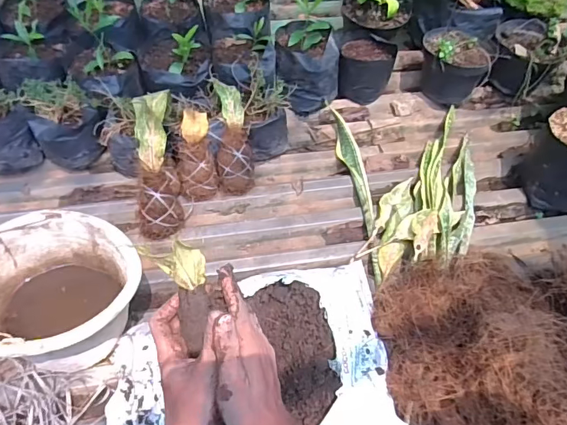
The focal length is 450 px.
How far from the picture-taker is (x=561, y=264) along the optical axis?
760 millimetres

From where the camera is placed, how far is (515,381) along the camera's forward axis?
612mm

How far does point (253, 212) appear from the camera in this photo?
3.076 ft

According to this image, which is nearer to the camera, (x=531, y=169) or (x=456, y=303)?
(x=456, y=303)

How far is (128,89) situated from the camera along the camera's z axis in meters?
0.949

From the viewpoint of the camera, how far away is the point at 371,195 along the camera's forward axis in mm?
945

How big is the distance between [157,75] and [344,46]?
17.27 inches

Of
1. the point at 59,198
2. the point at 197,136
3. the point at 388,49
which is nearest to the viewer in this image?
the point at 197,136

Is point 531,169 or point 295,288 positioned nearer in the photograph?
point 295,288

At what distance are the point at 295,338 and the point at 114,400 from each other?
281 millimetres

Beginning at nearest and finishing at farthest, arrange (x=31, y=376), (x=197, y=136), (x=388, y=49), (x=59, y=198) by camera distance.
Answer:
(x=31, y=376) < (x=197, y=136) < (x=59, y=198) < (x=388, y=49)

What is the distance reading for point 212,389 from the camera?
1.363 ft

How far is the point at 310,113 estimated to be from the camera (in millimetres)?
1100

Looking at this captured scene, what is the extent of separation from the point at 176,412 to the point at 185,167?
1.801 feet

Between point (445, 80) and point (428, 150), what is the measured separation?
0.601 feet

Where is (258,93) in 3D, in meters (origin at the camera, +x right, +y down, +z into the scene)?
(-0.052, -0.249, 0.943)

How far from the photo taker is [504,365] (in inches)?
23.85

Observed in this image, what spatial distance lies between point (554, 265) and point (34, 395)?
0.861m

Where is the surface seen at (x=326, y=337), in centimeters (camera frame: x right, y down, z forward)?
(6.7, 19.5, 70.2)

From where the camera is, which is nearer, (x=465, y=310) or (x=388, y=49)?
(x=465, y=310)

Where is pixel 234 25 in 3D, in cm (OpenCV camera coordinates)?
(-11.0, -42.2, 101.6)

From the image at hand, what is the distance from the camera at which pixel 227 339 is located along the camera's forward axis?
401mm

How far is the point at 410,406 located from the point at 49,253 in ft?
2.011
